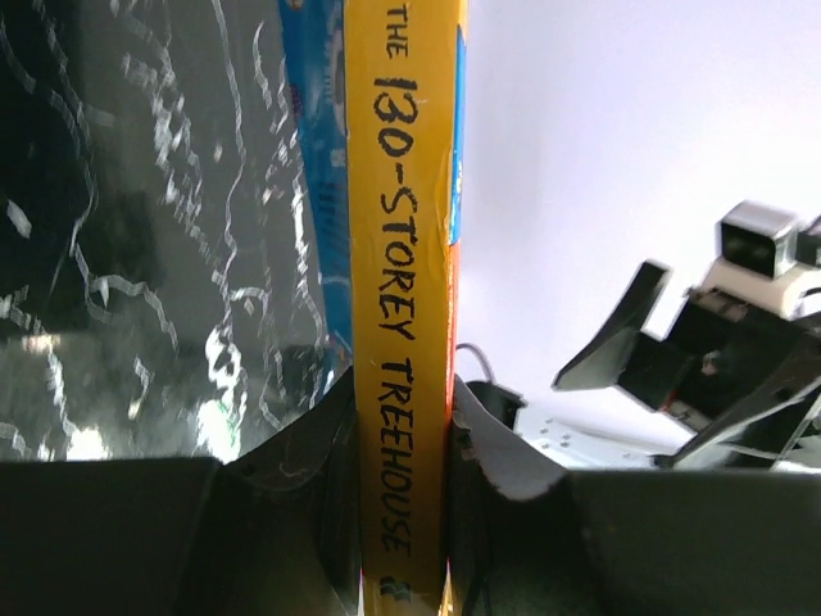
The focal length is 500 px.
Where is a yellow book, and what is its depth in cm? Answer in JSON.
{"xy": [403, 48], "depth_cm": 7.9}
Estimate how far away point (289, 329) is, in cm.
34.7
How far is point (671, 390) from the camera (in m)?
0.360
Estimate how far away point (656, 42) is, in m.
0.625
